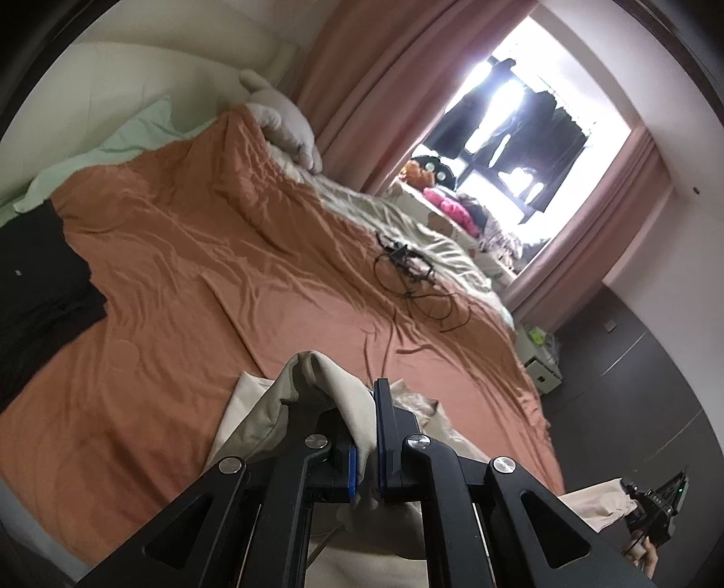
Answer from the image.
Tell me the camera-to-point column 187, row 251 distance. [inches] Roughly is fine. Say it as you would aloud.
twenty inches
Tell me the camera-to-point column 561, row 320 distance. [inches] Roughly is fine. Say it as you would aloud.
seventy-one inches
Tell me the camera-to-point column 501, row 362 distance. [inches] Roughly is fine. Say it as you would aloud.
thirty-eight inches
